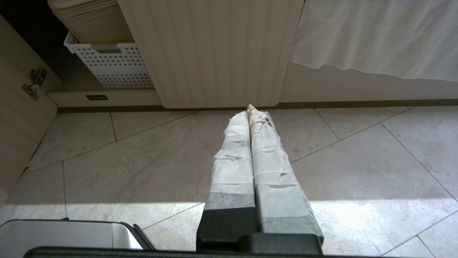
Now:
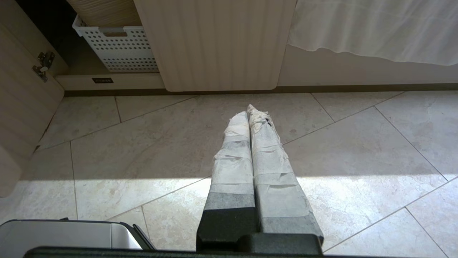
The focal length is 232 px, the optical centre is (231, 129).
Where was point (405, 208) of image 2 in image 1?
[417, 236]
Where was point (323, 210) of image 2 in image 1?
[329, 238]
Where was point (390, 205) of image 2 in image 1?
[401, 234]
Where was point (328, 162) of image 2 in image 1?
[333, 184]
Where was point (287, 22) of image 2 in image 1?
[290, 39]
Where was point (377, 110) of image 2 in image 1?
[384, 127]
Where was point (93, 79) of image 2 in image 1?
[87, 96]
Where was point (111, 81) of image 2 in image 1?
[106, 98]
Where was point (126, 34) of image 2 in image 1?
[120, 51]
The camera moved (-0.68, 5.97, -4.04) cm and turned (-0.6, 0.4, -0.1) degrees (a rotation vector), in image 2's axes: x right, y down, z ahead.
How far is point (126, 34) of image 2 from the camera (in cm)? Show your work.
In image 1: (120, 51)
Lens distortion: small
Corrected for the turn = (120, 51) rotated by (0.6, -0.4, 0.1) degrees = (118, 48)
Disparity in y = 48 - 34 = 14 px
Pixels from centre = 48 - 129 = -81 px
Depth = (focal length * move down - pixels from centre * move ahead) / disparity = (232 * 5.97 - (-81) * (-4.04)) / 14 = (1385.04 - 327.24) / 14 = 1057.8 / 14 = 75.6 cm
